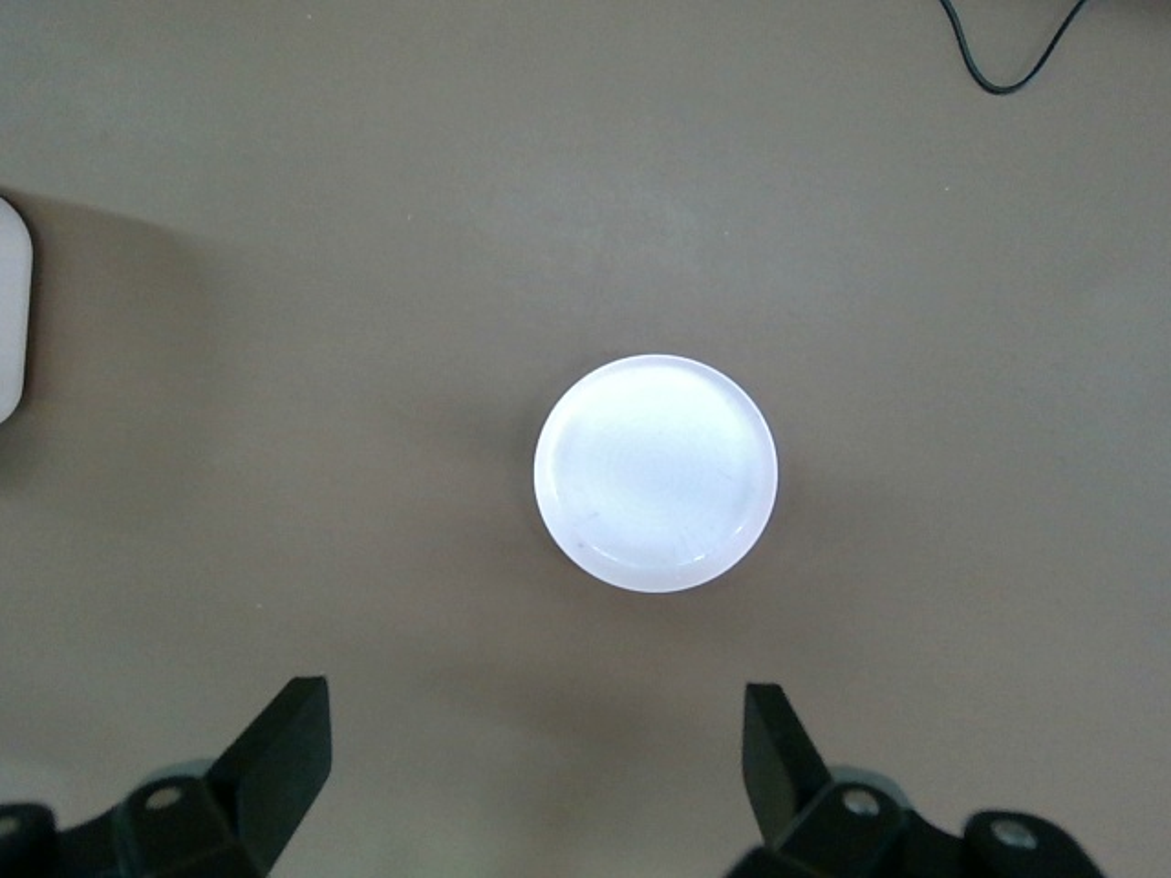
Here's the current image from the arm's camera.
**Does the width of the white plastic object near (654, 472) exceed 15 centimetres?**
Yes

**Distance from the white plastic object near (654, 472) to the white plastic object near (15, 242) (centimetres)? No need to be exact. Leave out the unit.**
52

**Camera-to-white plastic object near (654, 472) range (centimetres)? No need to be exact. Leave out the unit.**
56

